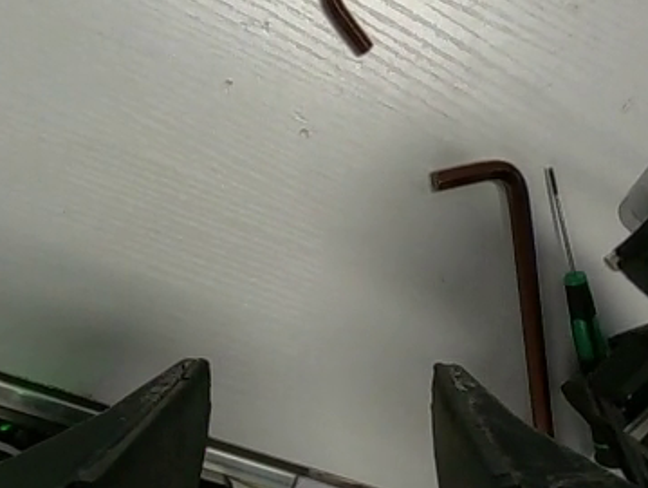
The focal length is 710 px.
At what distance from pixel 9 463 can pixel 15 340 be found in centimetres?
20.6

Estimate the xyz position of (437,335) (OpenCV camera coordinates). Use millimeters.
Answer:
(51, 41, 313)

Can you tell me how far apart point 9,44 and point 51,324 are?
0.343ft

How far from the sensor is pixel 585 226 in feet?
1.040

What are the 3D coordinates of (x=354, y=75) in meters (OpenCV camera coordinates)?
(0.012, -0.066, 0.284)

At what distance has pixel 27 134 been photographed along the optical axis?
0.868 feet

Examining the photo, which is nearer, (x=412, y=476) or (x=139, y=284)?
(x=139, y=284)

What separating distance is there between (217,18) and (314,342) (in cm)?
13.5

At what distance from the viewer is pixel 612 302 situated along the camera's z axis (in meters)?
0.328

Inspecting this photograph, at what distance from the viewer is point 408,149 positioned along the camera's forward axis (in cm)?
29.4

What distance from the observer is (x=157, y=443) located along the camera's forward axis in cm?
10.7

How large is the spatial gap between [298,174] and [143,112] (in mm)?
63

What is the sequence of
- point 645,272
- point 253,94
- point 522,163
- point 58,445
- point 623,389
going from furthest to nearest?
1. point 522,163
2. point 253,94
3. point 623,389
4. point 645,272
5. point 58,445

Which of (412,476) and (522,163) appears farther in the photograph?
(412,476)

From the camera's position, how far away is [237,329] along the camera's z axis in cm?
29.5

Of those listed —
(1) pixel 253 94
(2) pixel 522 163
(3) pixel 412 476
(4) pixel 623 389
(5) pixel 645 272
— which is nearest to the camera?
(5) pixel 645 272

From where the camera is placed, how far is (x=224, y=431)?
30.3cm

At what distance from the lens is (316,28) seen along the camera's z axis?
0.909ft

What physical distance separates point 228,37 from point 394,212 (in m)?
0.095

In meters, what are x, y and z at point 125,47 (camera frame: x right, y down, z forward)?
(-0.072, -0.071, 0.266)

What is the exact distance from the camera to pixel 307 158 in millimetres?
287

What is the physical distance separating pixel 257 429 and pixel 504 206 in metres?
0.145

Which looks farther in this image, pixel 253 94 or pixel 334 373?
pixel 334 373
